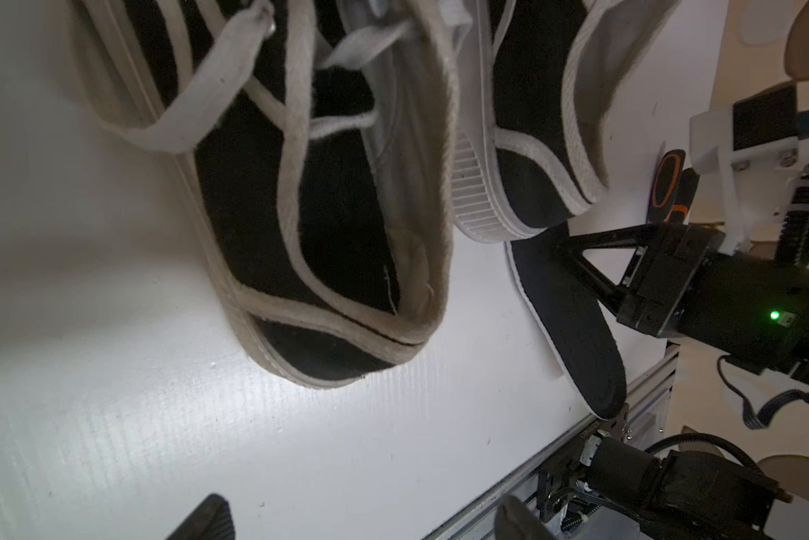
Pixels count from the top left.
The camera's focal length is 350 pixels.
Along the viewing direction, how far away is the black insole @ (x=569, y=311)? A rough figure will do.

32 cm.

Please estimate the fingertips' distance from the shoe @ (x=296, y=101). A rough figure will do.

11 cm.

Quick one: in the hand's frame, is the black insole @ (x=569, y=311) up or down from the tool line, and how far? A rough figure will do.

6 cm down.

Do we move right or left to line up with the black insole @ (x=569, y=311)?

Right.

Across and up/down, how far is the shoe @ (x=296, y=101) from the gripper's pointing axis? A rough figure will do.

2 cm left and 9 cm up.

